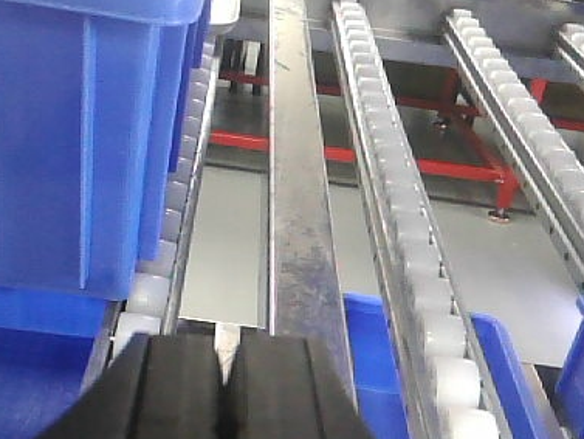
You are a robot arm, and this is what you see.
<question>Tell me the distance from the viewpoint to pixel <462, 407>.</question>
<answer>39.8 cm, roughly.</answer>
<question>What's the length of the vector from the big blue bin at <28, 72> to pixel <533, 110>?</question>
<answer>I get 58.6 cm.</answer>
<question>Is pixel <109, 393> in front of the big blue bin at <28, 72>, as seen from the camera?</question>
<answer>yes</answer>
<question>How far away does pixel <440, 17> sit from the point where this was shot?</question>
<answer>107.1 cm or so.</answer>
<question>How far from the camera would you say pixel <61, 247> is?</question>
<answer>Depth: 36.5 cm.</answer>
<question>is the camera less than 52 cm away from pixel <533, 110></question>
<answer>no</answer>
